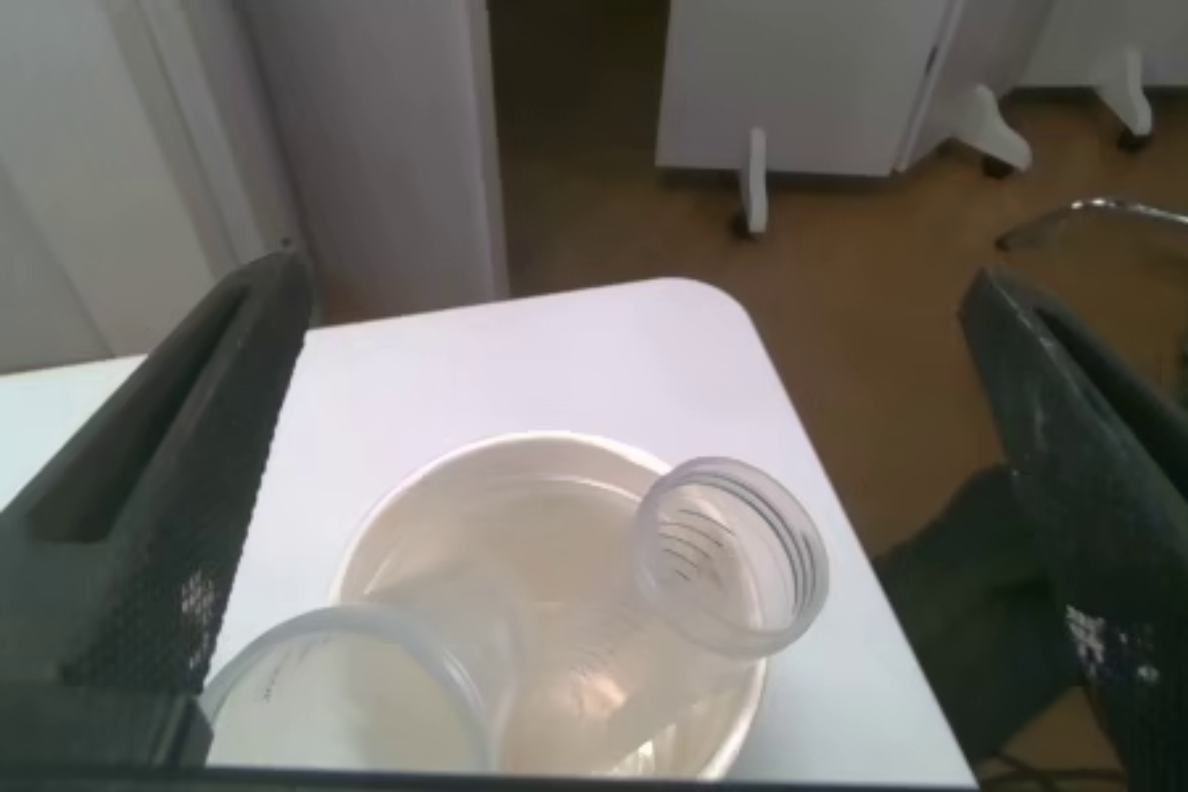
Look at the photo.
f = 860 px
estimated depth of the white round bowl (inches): 7
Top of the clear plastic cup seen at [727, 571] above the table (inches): 4
